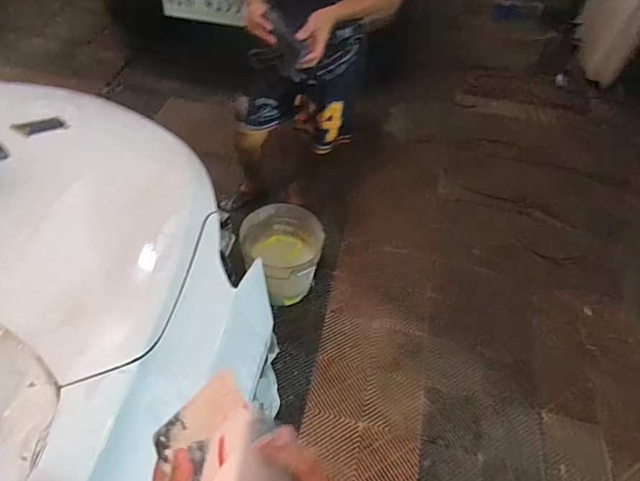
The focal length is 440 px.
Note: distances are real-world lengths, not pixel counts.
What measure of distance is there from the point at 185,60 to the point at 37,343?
6.735 feet

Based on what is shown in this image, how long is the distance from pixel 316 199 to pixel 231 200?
42.5 centimetres

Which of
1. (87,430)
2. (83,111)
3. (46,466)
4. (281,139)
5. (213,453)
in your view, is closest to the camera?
(213,453)

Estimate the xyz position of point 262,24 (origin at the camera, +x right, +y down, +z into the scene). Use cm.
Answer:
(-15.5, -55.8, 115.4)

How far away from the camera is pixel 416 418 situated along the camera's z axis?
160.9 centimetres

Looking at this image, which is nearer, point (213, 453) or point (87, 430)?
point (213, 453)

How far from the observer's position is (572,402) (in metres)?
1.71

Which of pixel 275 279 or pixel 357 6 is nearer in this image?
pixel 357 6

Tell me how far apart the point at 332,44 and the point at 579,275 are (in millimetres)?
1505

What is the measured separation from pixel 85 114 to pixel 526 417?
70.09 inches

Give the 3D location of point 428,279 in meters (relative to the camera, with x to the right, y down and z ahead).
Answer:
(0.500, 0.186, 2.133)

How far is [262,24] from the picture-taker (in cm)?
115.4

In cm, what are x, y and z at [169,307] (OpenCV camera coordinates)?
(-26.2, 11.6, 73.9)

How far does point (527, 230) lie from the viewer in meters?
2.33

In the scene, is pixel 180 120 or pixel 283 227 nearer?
pixel 283 227

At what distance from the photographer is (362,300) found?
192.6 centimetres

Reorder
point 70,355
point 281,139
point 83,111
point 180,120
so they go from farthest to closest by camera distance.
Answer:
point 180,120 → point 281,139 → point 83,111 → point 70,355

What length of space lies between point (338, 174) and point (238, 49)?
0.80 metres

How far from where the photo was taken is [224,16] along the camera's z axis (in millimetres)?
2055

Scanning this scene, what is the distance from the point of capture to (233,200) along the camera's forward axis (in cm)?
205.3

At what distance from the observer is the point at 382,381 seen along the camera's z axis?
66.66 inches

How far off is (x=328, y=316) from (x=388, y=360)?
29.3cm

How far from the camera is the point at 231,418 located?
404mm
